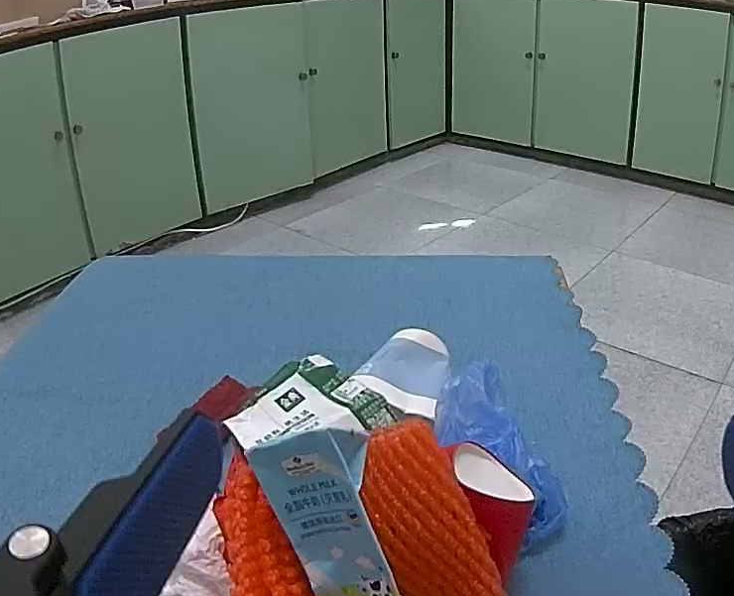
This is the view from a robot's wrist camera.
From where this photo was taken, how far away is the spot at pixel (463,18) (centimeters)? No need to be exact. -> About 254 centimeters.
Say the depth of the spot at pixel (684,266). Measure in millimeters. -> About 1637 millimeters.
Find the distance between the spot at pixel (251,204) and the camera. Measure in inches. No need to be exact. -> About 90 inches.
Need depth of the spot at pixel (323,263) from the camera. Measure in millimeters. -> About 663 millimeters.
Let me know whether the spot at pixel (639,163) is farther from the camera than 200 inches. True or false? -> False.
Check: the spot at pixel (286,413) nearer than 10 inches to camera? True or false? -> False.
